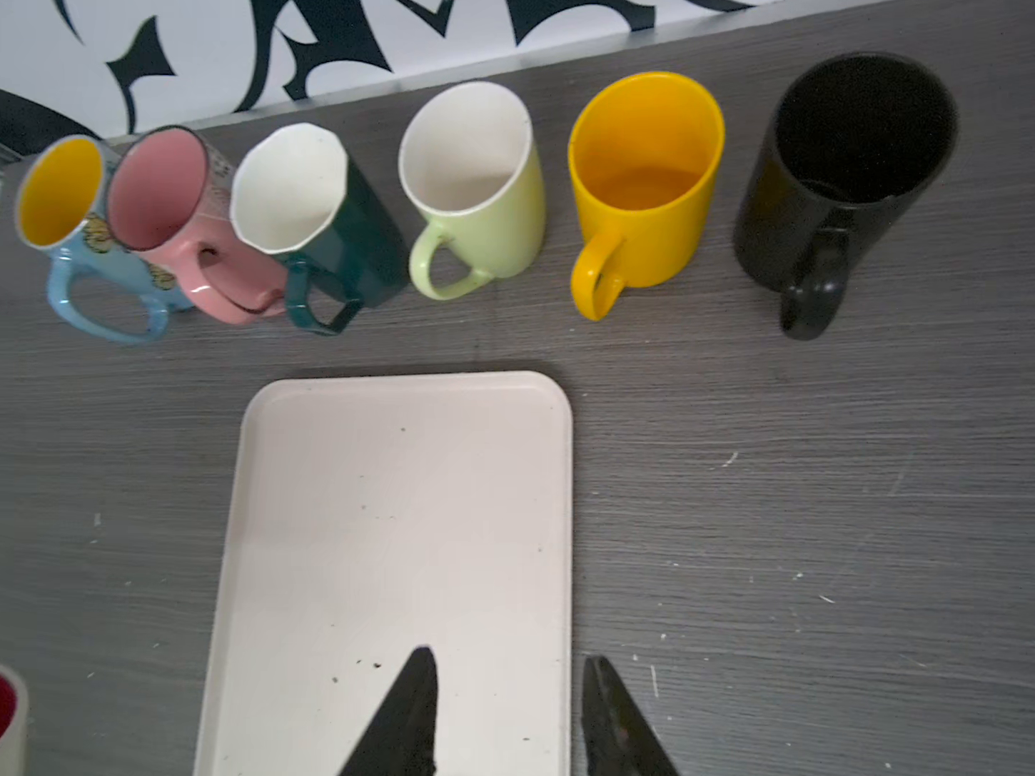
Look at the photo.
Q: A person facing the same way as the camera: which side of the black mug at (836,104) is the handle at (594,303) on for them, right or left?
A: left
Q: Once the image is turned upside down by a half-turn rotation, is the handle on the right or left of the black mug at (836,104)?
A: right
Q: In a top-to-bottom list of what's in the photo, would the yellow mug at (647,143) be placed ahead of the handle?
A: yes
